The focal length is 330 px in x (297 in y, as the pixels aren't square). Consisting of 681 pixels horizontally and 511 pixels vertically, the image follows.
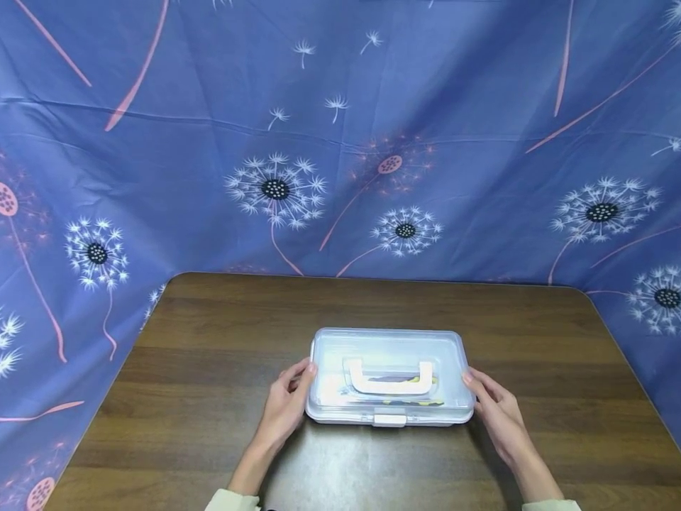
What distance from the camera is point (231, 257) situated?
2.487 ft

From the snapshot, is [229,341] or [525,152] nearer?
[525,152]

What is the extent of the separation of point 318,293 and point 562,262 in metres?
0.583

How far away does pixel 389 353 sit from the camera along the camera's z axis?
20.98 inches

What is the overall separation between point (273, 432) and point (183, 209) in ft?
1.478

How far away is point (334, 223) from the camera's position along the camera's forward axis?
2.131 feet

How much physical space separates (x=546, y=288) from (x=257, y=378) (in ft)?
2.368

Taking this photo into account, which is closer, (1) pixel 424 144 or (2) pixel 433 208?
(1) pixel 424 144

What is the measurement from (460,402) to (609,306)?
0.502 m

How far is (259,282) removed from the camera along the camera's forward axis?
81.2cm

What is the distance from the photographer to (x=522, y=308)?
0.751 m

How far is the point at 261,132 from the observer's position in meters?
0.495

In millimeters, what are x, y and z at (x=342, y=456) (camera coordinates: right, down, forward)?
(3, 364, 536)

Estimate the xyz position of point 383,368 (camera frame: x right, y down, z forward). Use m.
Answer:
(0.068, 0.201, 0.525)

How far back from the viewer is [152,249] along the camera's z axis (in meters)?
0.687

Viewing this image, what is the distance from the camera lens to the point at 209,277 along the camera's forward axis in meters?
0.839

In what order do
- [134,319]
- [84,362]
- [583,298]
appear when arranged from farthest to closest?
[583,298] > [134,319] > [84,362]

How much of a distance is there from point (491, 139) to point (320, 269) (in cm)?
47.1

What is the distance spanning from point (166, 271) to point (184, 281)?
9.8 cm

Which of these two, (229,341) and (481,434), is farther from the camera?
(229,341)

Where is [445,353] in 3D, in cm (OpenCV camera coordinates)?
(17.2, 17.7, 53.3)

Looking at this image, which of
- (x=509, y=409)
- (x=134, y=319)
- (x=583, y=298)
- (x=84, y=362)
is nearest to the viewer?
(x=509, y=409)

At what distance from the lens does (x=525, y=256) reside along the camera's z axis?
2.494ft
